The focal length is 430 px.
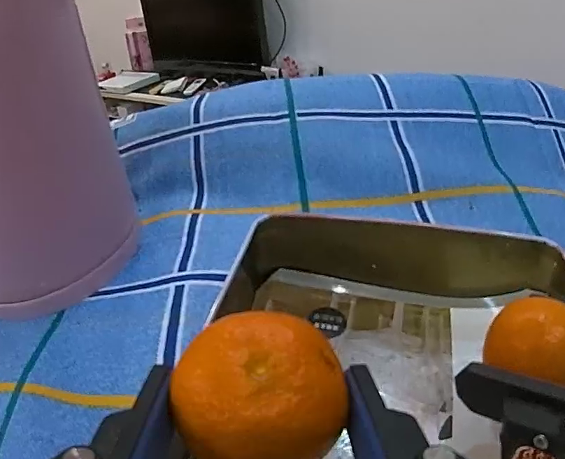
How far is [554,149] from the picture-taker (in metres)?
0.311

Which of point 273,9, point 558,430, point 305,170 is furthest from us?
point 273,9

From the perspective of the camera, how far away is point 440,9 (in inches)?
48.08

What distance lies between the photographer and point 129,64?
95.40 inches

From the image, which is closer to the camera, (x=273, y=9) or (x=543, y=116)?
(x=543, y=116)

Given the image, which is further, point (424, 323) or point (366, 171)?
point (366, 171)

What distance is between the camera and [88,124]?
22.2 centimetres

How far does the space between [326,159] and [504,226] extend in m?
0.134

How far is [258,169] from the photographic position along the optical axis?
0.313 meters

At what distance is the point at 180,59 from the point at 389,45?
1028 mm

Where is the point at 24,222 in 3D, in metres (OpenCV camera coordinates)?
(-0.139, -0.006, 0.202)

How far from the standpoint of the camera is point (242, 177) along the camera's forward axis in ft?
1.029

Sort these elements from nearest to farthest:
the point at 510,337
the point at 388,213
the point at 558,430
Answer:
the point at 558,430 < the point at 510,337 < the point at 388,213

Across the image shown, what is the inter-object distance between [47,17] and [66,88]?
1.63 inches

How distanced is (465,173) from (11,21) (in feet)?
0.989

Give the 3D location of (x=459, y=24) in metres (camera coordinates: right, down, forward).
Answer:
(0.587, -0.688, 1.212)

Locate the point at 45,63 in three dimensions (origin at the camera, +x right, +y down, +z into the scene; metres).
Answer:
(-0.118, -0.088, 0.182)

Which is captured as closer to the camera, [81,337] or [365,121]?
[81,337]

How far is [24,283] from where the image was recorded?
0.705 ft

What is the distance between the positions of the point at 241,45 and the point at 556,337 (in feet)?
5.855

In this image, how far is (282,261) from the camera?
220mm

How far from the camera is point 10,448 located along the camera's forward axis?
0.467 feet

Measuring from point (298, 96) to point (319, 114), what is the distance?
0.028 m
